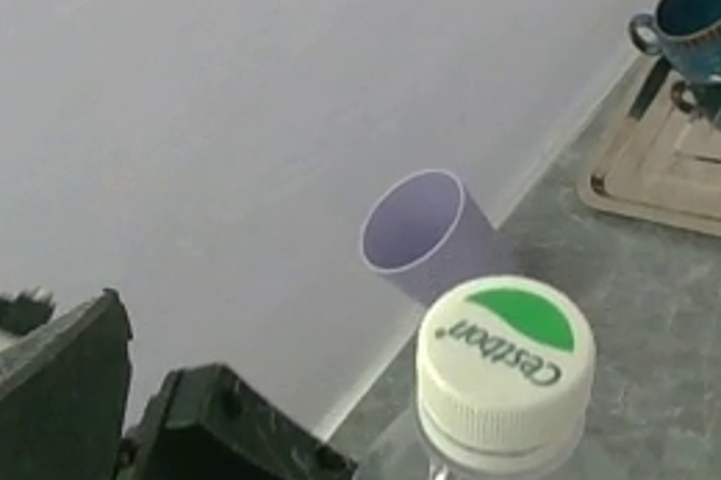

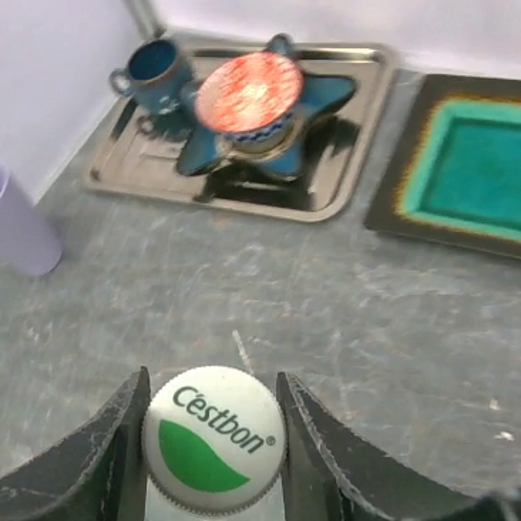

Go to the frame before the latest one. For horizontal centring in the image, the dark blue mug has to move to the left.
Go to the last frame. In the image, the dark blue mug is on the left.
